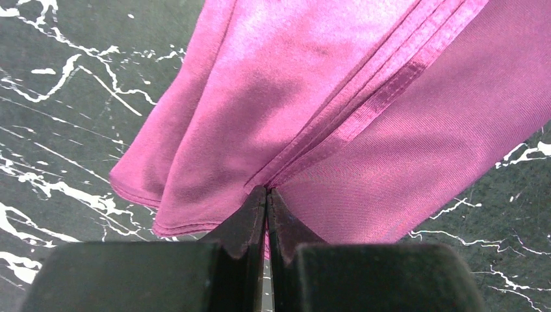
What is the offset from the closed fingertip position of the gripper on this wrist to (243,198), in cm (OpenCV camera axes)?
(-1.3, 0.4, 0.6)

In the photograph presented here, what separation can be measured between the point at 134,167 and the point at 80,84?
0.161 feet

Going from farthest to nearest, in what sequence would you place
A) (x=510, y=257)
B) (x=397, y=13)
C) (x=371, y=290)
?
(x=510, y=257) > (x=397, y=13) > (x=371, y=290)

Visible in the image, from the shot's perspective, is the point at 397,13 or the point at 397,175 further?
the point at 397,175

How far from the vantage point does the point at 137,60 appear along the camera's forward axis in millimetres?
135

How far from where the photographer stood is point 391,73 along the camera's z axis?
0.422ft

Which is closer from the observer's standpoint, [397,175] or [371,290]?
[371,290]

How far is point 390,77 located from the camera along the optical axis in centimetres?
13.0

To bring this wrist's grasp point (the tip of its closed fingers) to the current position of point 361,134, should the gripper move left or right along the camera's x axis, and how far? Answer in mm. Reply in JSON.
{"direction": "right", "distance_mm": 47}

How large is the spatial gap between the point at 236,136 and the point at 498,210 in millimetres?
157

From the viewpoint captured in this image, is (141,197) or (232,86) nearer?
(232,86)

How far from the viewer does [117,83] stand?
0.139 meters

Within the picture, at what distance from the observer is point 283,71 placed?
0.424ft

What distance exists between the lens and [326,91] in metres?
0.133

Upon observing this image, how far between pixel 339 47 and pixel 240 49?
4.5cm

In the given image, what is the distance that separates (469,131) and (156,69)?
0.156 meters

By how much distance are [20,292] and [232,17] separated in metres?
0.233

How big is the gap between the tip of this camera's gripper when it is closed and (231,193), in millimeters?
19

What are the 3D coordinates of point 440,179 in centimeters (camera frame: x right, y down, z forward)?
(8.9, 1.1, 14.5)

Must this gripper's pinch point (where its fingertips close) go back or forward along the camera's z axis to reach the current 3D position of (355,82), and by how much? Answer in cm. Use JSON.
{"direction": "back", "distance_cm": 1.9}

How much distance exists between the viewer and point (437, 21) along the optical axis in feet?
0.398

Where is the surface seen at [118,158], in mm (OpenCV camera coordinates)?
(-84, 0, 155)

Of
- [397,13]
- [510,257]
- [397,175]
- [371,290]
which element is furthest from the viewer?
[510,257]

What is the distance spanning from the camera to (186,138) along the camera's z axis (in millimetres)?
138

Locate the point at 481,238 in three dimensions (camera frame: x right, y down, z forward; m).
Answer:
(0.128, 0.048, 0.169)

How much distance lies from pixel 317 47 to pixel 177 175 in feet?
0.301

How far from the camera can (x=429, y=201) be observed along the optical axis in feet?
0.491
